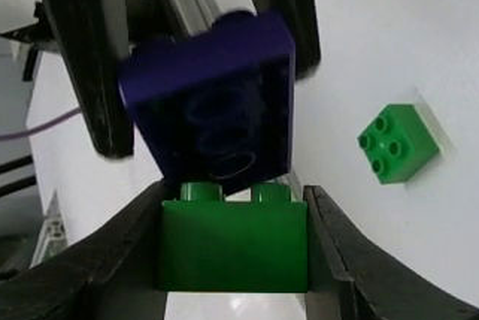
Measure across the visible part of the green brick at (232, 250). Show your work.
Actual size ≈ 1.8 cm
Edge pixels: (232, 202), (232, 290)
Size in pixels = 290 - 202 = 88 px
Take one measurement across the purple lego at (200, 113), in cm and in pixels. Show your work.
Actual size ≈ 3.0 cm
Edge pixels: (143, 136), (292, 79)
Size in pixels = √((292 - 143)² + (136 - 79)²) = 160 px
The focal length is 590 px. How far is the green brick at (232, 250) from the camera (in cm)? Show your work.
Depth = focal length · actual size / size in pixels = 590 · 1.8 / 88 = 12.1 cm
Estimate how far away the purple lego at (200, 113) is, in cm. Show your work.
Depth = focal length · actual size / size in pixels = 590 · 3.0 / 160 = 11.1 cm
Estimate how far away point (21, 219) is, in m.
2.82
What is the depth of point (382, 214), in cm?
34.2
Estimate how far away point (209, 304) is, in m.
0.52
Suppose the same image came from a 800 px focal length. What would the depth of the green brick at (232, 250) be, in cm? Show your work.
Depth = focal length · actual size / size in pixels = 800 · 1.8 / 88 = 16.4 cm
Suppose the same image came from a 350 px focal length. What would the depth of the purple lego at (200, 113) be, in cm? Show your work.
Depth = focal length · actual size / size in pixels = 350 · 3.0 / 160 = 6.6 cm
